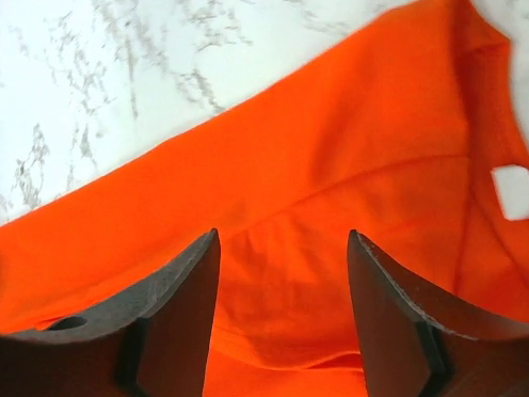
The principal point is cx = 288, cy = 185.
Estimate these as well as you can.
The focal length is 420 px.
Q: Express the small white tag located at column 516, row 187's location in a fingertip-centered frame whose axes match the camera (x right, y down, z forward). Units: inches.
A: (4.6, -0.8, 2.3)
